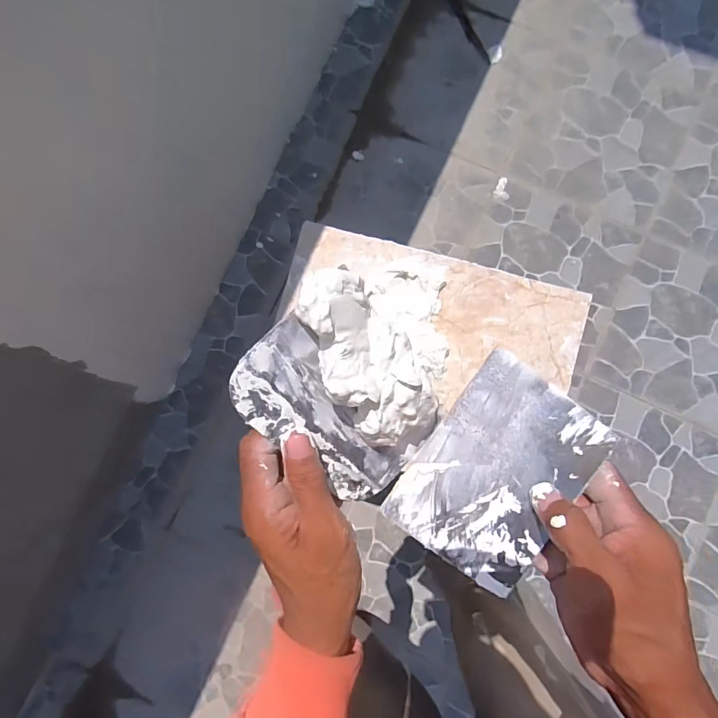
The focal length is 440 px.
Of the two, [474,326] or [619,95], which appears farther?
[619,95]

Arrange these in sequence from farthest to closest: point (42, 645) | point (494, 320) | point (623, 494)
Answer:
point (42, 645)
point (494, 320)
point (623, 494)

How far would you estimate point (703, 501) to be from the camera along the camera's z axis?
3.230ft

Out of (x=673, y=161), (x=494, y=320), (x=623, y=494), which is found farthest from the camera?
(x=673, y=161)

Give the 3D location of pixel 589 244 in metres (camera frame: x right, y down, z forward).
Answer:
(0.558, -0.277, 1.068)

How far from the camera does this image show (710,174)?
41.04 inches

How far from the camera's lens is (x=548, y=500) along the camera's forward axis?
258 mm

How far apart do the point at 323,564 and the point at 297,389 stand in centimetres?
9.8

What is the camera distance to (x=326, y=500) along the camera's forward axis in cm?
25.1

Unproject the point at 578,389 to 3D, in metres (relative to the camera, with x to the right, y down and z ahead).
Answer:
(0.518, 0.073, 1.042)

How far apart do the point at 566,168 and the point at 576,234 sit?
0.168m

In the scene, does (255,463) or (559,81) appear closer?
(255,463)

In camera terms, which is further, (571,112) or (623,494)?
(571,112)

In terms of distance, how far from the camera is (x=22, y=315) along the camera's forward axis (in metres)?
0.599

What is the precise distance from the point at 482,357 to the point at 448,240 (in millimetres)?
471

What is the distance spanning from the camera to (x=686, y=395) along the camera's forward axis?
1.014 m

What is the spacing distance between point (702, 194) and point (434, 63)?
0.722 metres

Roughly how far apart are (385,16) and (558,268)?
78.2cm

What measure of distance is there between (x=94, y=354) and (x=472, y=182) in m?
0.924

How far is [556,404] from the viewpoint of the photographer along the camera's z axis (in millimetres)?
280

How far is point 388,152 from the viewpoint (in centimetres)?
112.5

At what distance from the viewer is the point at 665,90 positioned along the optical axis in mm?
1085

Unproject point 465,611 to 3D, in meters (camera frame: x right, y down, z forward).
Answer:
(0.148, 0.351, 0.614)
